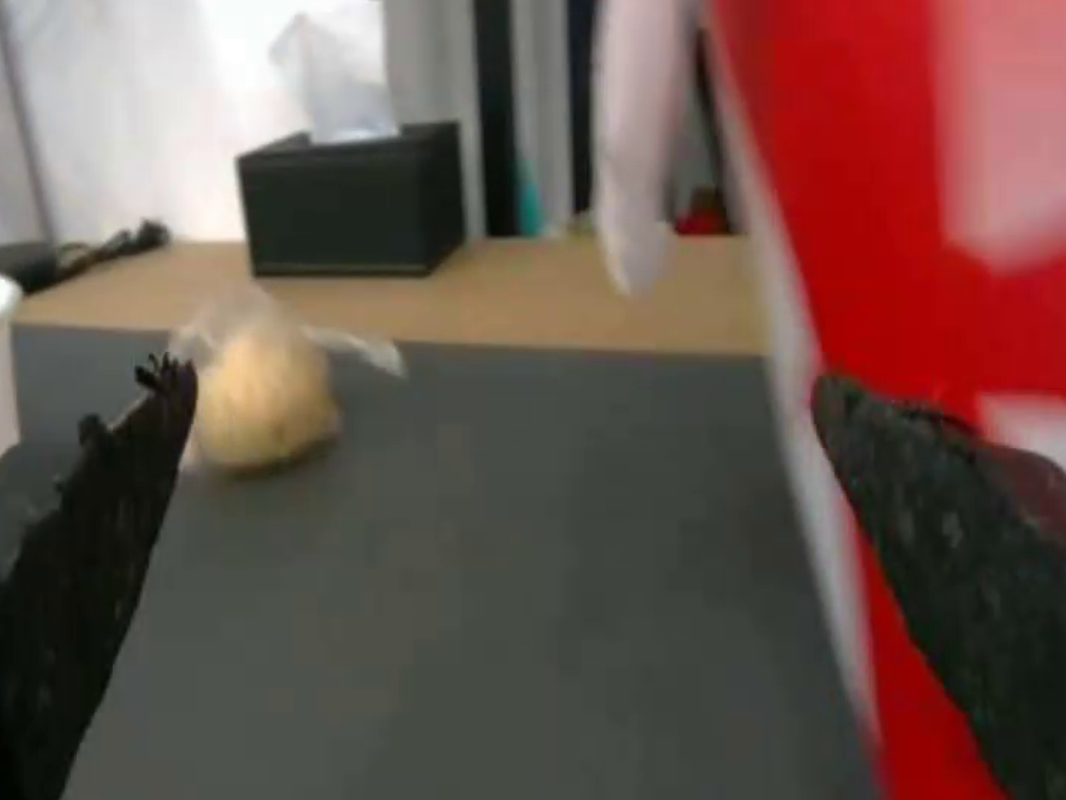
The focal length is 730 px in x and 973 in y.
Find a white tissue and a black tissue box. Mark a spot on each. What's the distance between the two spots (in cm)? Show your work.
White tissue: at (330, 54), depth ≈ 72.4 cm
Black tissue box: at (370, 205), depth ≈ 70.5 cm
Offset across the image ≈ 12.3 cm
Depth offset = 72.4 - 70.5 = 1.9 cm
Distance = √(offset across the image² + depth offset²) = √(12.3² + 1.9²) = 12.4 cm
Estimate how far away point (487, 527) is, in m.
0.369
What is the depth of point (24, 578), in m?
0.078
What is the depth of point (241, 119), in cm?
87.2
